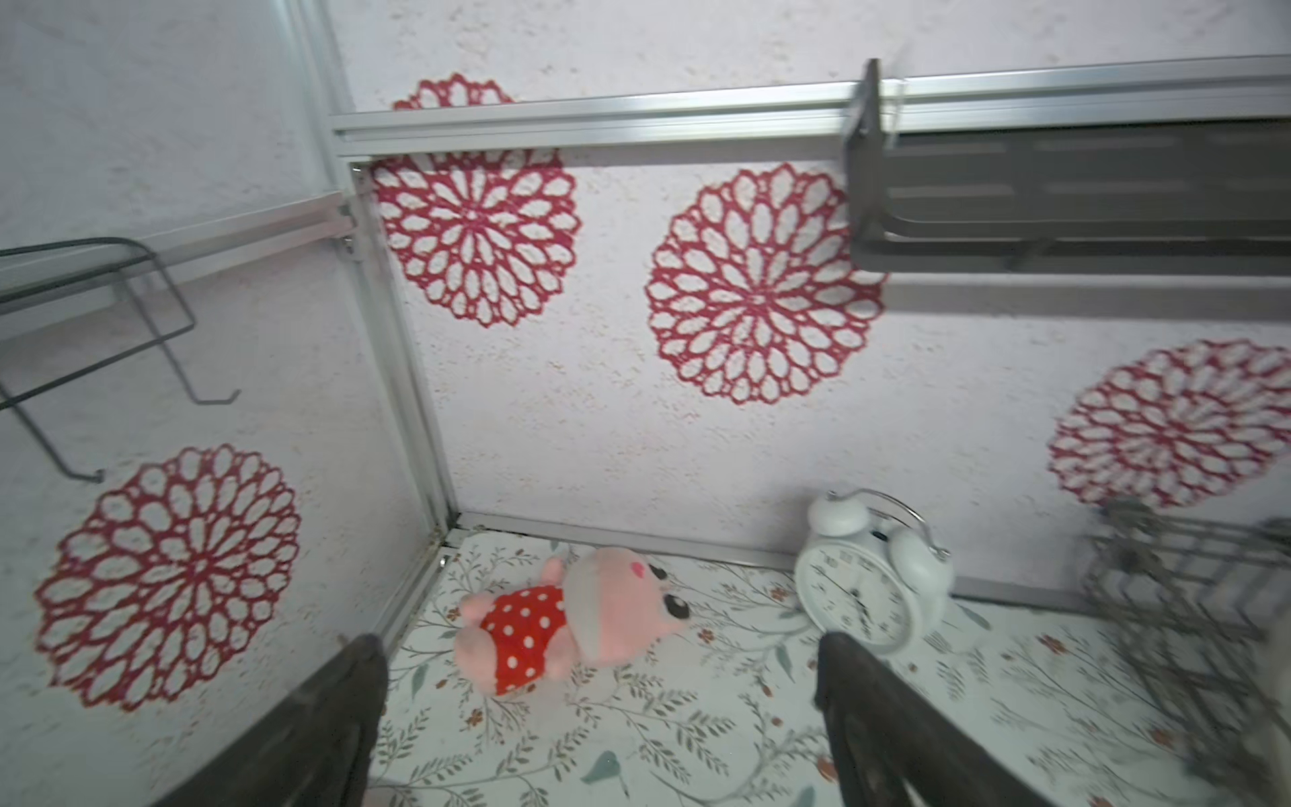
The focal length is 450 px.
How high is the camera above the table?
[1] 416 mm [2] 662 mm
1

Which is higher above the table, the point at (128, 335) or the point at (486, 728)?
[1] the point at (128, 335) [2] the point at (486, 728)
1

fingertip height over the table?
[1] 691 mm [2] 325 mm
2

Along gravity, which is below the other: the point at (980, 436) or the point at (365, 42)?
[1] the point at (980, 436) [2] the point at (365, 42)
1

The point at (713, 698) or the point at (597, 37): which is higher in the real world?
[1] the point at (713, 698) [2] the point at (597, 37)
2

